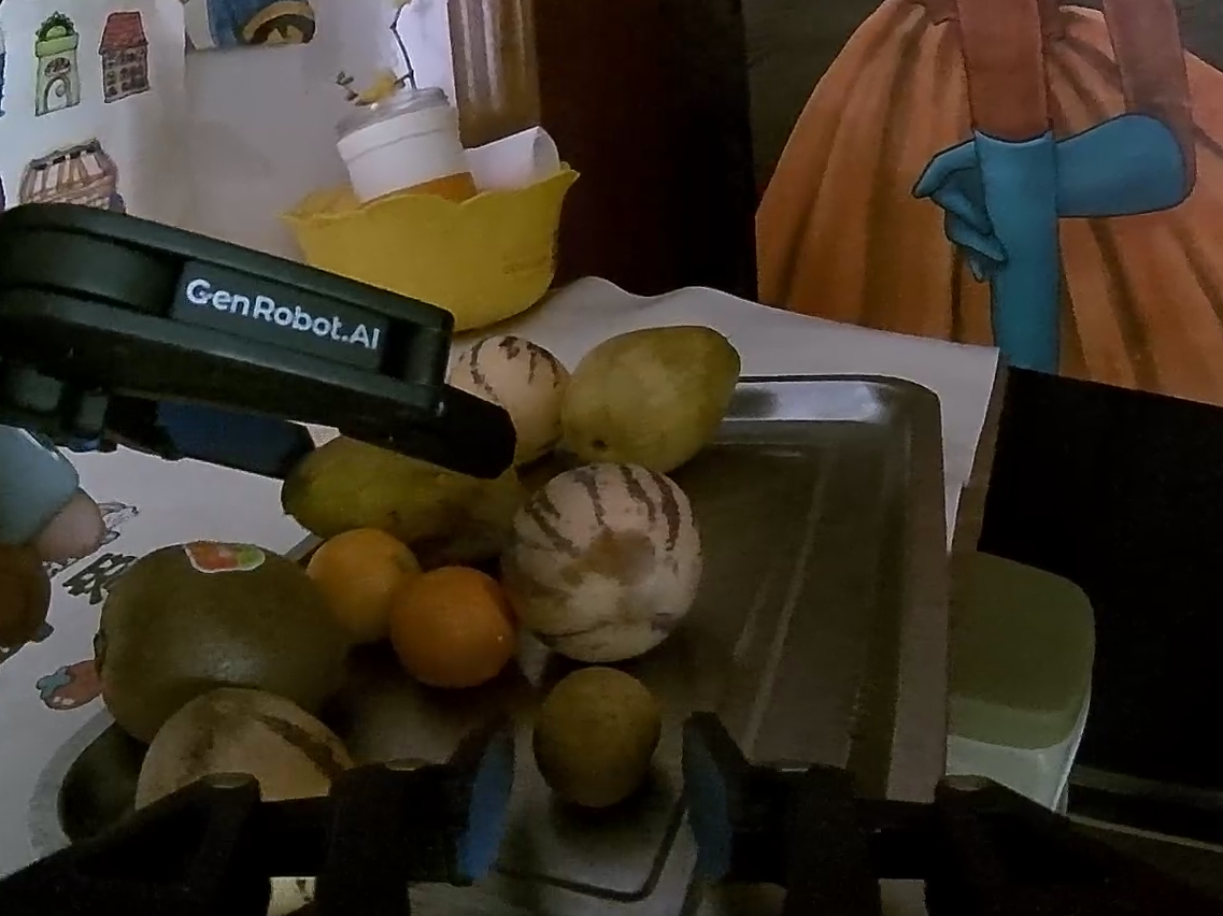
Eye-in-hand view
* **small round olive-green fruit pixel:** <593, 731>
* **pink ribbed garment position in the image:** no pink ribbed garment in view
